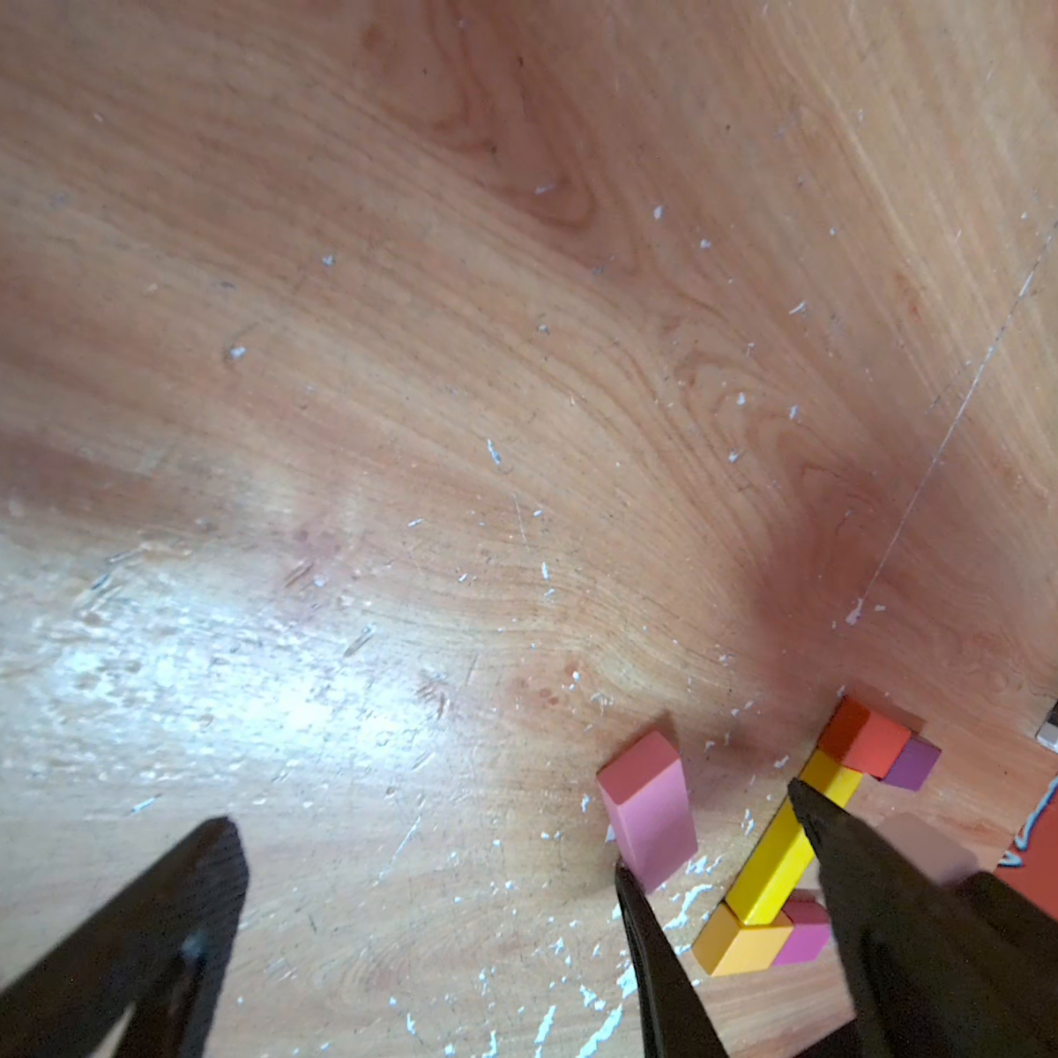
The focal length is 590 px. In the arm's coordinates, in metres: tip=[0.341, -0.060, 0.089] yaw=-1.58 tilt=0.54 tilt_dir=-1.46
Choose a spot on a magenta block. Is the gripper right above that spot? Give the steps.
Magenta block: pixel (640, 784)
Spot straight below the gripper: (387, 625)
Offset right in the picture ≈ 0.080 m
Offset up in the picture ≈ -0.082 m
Picture right, in the arm's axes = (cos(yaw), sin(yaw)) = (cos(-1.58), sin(-1.58)) = (-0.009, -1.000)
Picture up, in the arm's axes = (-sin(yaw), cos(yaw)) = (1.000, -0.009)
Move = offset right · picture right + offset up · picture up = 0.080 · (-0.009, -1.000) + (-0.082) · (1.000, -0.009) = (-0.083, -0.079) m
Goal = tip + move = (0.341, -0.060) + (-0.083, -0.079) = (0.258, -0.139) m
Length of the move = √((-0.083)² + (-0.079)²) = 0.115 m
Lined up (within 0.02 m)? 0.115 ≥ 0.02, so no
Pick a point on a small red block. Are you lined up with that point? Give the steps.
Small red block: pixel (864, 740)
Spot straight below the gripper: (387, 625)
Offset right in the picture ≈ 0.221 m
Offset up in the picture ≈ -0.127 m
Picture right, in the arm's axes = (cos(yaw), sin(yaw)) = (cos(-1.58), sin(-1.58)) = (-0.009, -1.000)
Picture up, in the arm's axes = (-sin(yaw), cos(yaw)) = (1.000, -0.009)
Move = offset right · picture right + offset up · picture up = 0.221 · (-0.009, -1.000) + (-0.127) · (1.000, -0.009) = (-0.129, -0.220) m
Goal = tip + move = (0.341, -0.060) + (-0.129, -0.220) = (0.212, -0.280) m
Length of the move = √((-0.129)² + (-0.220)²) = 0.255 m
Lined up (within 0.02 m)? 0.255 ≥ 0.02, so no
